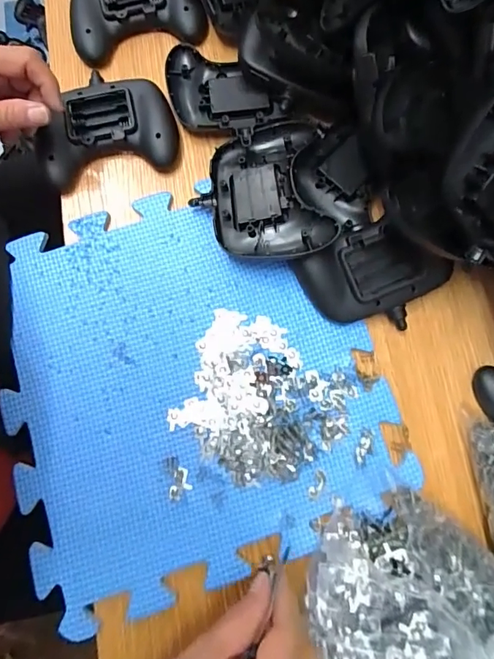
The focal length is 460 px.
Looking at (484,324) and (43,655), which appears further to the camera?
(43,655)

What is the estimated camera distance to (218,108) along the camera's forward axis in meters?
0.370

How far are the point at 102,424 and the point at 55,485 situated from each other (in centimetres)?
5.4

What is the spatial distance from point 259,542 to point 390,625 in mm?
90

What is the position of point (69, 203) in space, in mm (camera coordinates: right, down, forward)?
(-154, -110, 375)

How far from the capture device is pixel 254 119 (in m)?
0.368

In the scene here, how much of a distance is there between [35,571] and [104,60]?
40.8 centimetres

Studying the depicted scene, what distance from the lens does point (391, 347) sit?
1.275 ft

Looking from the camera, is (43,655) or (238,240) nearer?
(238,240)

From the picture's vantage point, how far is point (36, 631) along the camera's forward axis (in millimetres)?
671

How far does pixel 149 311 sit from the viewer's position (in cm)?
36.6

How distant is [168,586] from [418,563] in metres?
0.169

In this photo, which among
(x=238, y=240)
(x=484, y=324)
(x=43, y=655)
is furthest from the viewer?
(x=43, y=655)

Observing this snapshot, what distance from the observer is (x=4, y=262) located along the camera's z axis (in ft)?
1.199

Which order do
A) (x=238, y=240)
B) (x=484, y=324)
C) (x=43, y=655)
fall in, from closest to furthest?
1. (x=238, y=240)
2. (x=484, y=324)
3. (x=43, y=655)

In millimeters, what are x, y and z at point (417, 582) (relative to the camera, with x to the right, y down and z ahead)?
(104, 149, 339)

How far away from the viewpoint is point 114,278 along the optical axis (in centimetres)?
36.5

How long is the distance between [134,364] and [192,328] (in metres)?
0.052

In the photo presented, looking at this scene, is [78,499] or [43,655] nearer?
[78,499]

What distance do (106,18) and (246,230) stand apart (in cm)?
23.7

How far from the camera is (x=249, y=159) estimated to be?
14.57 inches

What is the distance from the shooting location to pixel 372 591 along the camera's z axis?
33.9 centimetres

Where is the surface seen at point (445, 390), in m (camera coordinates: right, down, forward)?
(0.152, 0.041, 0.390)
